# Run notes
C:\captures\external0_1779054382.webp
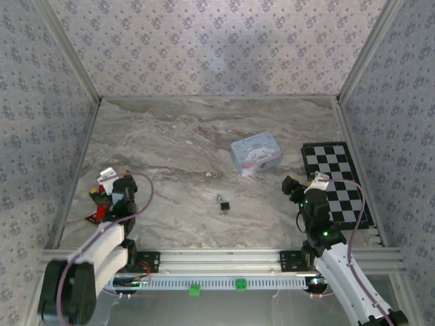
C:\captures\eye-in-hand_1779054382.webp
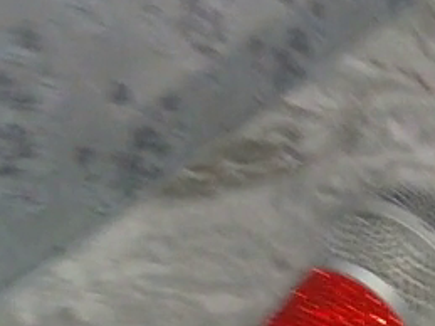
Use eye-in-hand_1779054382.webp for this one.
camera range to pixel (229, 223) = 26.3 cm
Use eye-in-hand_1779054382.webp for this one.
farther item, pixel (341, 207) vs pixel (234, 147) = pixel (234, 147)
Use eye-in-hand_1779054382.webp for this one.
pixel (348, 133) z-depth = 29.4 cm
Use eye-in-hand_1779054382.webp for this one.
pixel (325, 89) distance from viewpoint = 32.1 cm
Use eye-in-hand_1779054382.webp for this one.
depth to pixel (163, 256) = 25.7 cm
